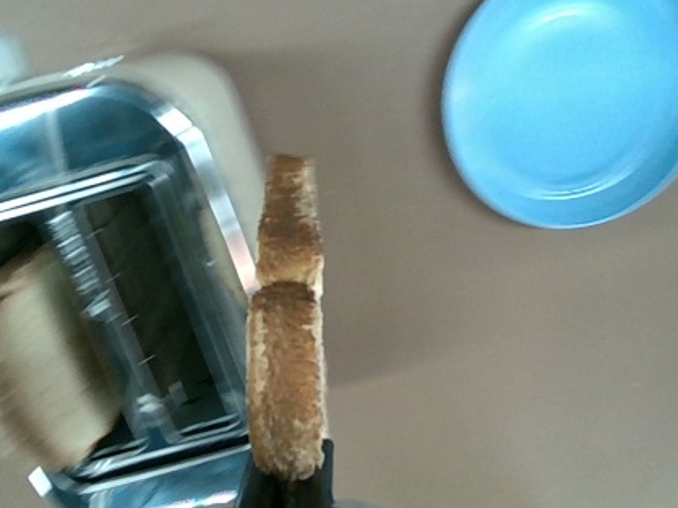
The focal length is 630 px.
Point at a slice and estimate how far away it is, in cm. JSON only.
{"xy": [289, 336], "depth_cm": 13.9}
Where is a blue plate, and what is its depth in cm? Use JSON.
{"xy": [581, 85], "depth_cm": 46.3}
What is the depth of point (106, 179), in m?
0.28
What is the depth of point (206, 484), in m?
0.35
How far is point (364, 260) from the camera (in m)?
0.51
